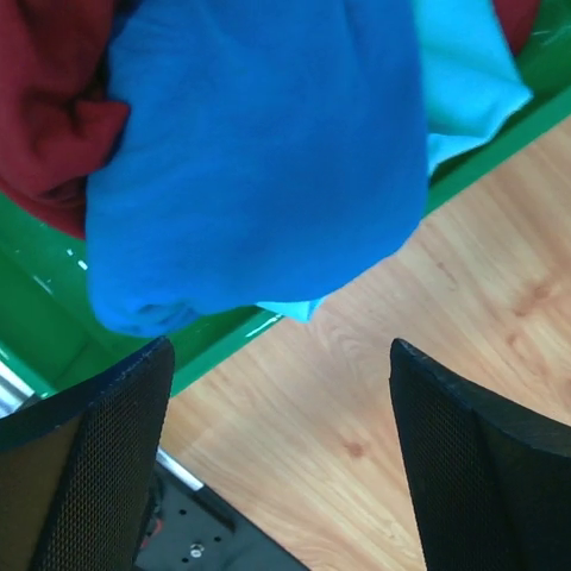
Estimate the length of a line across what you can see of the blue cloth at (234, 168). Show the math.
Actual size ~ 13.6 cm
Edges: (104, 168), (426, 168)
Size in the image = 426 - 104 = 322 px
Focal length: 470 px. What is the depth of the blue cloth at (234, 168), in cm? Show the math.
Depth = focal length * actual size / size in the image = 470 * 13.6 / 322 = 19.9 cm
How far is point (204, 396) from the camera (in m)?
0.34
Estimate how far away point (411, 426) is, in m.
0.13
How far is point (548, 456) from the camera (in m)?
0.07
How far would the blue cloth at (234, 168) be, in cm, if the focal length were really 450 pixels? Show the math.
Depth = focal length * actual size / size in the image = 450 * 13.6 / 322 = 19.0 cm
